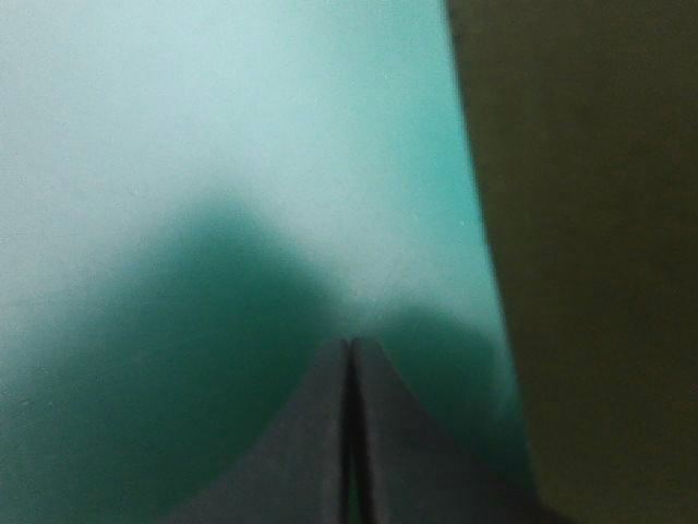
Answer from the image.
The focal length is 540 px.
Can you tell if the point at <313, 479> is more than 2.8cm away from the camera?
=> yep
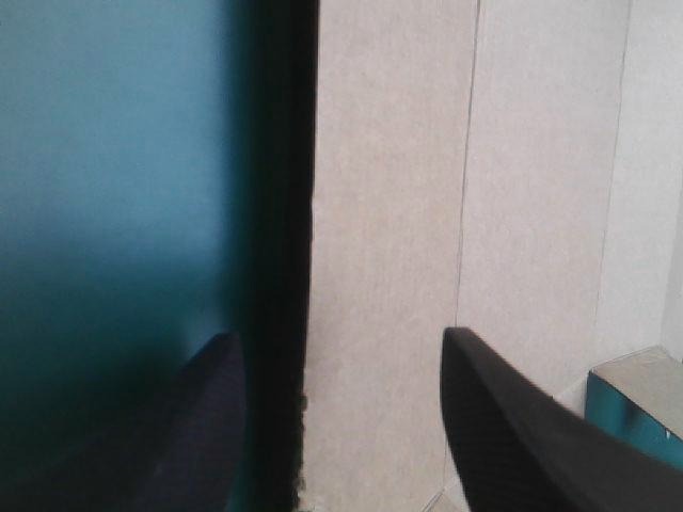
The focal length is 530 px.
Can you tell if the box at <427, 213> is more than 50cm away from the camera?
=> nope
